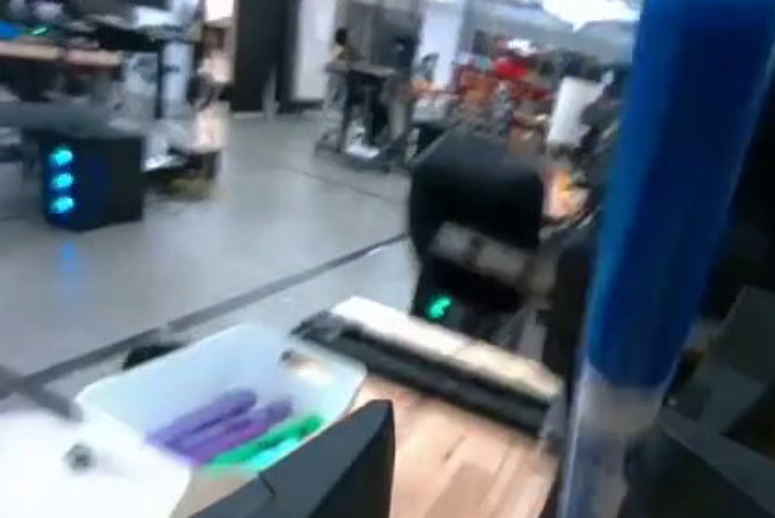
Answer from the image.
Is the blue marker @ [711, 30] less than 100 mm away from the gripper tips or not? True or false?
true
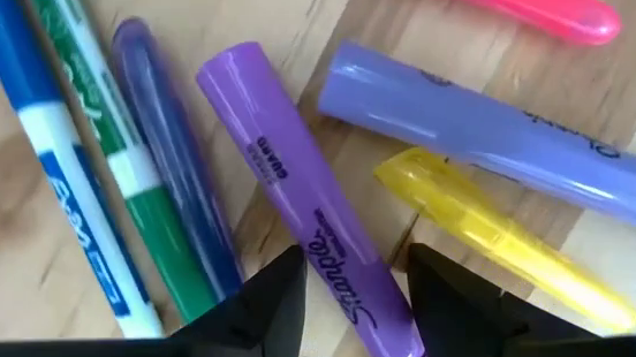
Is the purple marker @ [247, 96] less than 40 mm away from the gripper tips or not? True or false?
false
